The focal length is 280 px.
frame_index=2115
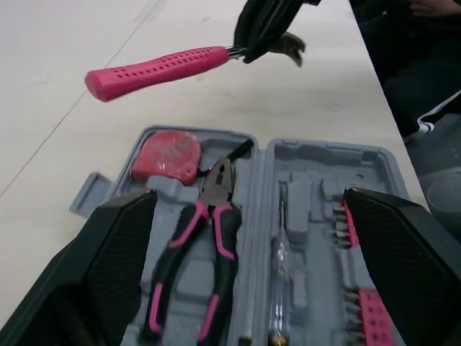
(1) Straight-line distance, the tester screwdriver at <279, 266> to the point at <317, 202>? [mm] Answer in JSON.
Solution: {"estimate_mm": 68}
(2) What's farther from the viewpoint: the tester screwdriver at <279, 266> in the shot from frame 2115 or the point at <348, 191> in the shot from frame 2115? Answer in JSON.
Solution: {"estimate": "tester screwdriver at <279, 266> in the shot from frame 2115"}
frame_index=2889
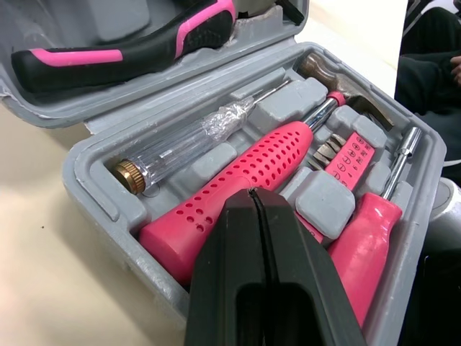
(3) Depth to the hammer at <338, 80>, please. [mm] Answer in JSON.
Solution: {"estimate_mm": 171}
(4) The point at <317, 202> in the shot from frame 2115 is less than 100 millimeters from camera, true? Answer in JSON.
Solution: {"estimate": false}
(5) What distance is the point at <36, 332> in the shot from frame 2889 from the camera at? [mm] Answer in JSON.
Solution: {"estimate_mm": 90}
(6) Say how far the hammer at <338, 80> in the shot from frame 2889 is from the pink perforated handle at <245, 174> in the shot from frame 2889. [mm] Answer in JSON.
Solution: {"estimate_mm": 104}
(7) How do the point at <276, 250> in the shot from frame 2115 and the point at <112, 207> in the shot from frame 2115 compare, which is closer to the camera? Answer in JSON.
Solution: {"estimate": "point at <112, 207> in the shot from frame 2115"}
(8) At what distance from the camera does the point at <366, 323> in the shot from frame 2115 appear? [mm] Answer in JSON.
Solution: {"estimate_mm": 172}
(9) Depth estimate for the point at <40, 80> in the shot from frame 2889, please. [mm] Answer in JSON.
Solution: {"estimate_mm": 93}
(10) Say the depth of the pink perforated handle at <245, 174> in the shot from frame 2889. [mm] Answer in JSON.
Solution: {"estimate_mm": 108}
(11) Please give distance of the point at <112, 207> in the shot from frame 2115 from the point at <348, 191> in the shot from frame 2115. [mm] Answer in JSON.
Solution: {"estimate_mm": 80}
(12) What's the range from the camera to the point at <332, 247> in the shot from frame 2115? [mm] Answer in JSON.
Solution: {"estimate_mm": 210}
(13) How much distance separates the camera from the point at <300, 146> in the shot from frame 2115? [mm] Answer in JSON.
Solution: {"estimate_mm": 272}
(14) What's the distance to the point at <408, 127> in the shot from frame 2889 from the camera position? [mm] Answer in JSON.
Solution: {"estimate_mm": 171}
